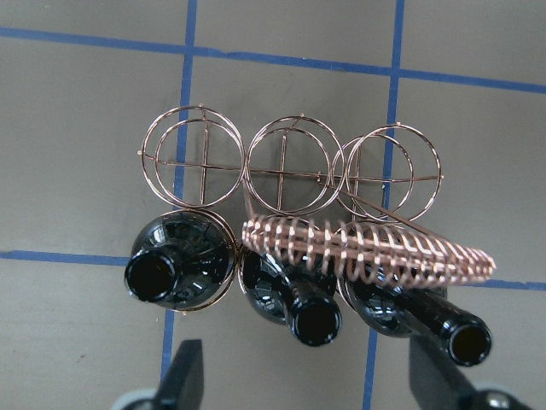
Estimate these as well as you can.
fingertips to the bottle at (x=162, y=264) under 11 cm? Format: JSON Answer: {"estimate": true}
